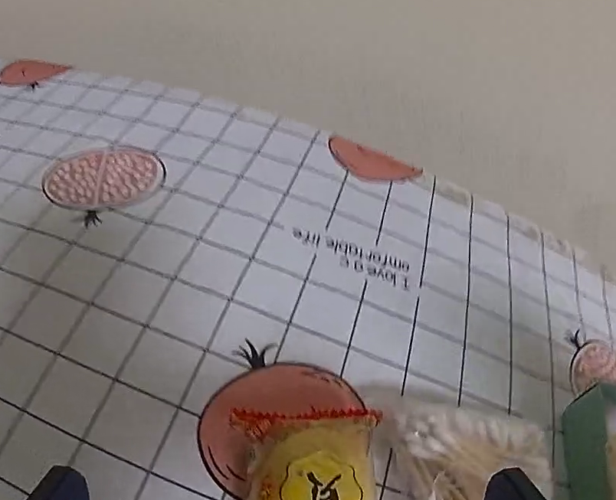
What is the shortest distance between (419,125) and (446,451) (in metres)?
0.24

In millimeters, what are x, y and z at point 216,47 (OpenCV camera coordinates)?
(-66, -156, 329)

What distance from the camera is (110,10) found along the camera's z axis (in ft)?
1.06

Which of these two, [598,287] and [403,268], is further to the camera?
[598,287]

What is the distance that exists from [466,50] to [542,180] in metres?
0.12

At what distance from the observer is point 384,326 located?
224 millimetres

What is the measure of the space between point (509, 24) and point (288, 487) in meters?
0.31

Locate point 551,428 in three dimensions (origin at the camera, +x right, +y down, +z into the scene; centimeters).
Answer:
(12.6, 8.5, 20.5)

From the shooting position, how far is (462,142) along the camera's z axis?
33.1 cm

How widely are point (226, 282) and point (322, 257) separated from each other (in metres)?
0.05

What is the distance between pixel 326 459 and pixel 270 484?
0.02 meters

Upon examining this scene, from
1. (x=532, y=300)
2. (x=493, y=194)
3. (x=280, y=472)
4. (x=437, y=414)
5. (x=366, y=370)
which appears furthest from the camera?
(x=493, y=194)

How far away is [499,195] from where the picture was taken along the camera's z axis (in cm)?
34.6

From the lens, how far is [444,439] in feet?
0.52

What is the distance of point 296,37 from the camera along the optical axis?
0.31 metres

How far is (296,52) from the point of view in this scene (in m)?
0.32

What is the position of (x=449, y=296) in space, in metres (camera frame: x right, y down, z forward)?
(0.078, 0.024, 0.249)

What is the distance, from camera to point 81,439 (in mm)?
152

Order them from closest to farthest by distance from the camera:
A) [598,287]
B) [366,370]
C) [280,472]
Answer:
[280,472], [366,370], [598,287]

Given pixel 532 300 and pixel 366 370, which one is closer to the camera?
pixel 366 370

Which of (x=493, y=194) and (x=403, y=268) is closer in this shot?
(x=403, y=268)

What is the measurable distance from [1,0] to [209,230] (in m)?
0.34

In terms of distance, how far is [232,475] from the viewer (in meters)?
0.16
